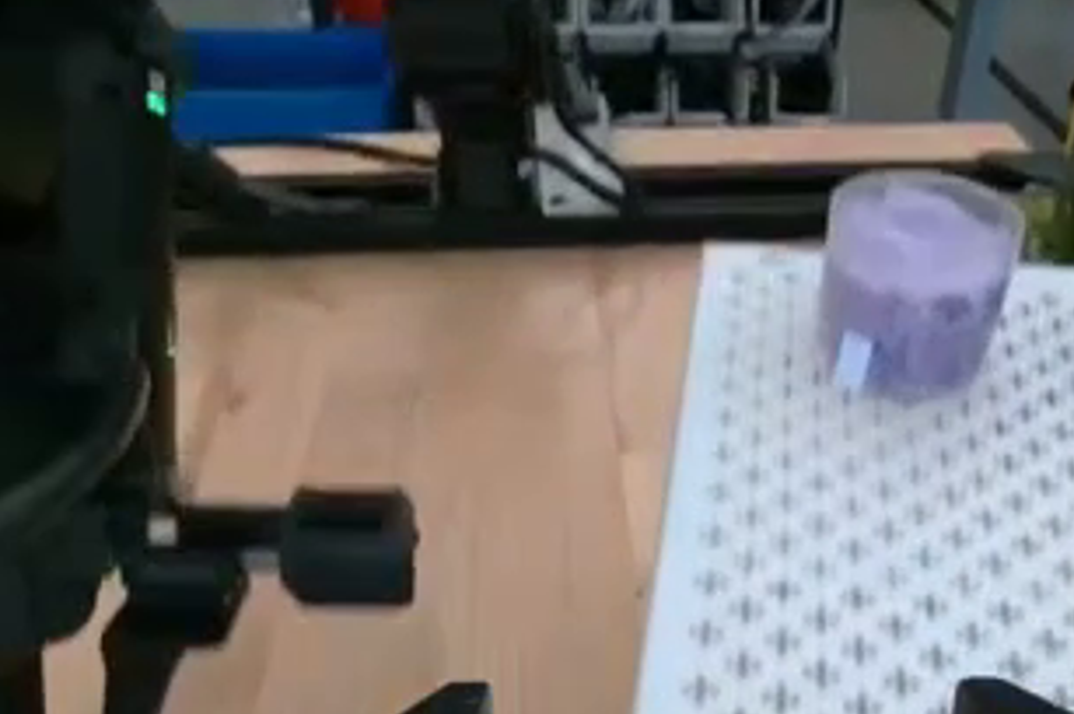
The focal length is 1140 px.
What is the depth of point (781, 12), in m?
2.173
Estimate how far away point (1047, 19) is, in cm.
361.6
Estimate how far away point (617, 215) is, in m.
0.672
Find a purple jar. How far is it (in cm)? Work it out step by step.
Pixel: (928, 239)
Endpoints: (906, 398), (932, 172)
Size in pixels = √((932 − 906)² + (398 − 172)²) = 227 px
True size ≈ 6.3 cm
Distance = focal length × true size ÷ size in pixels = 1140 × 6.3 ÷ 227 = 31.6 cm
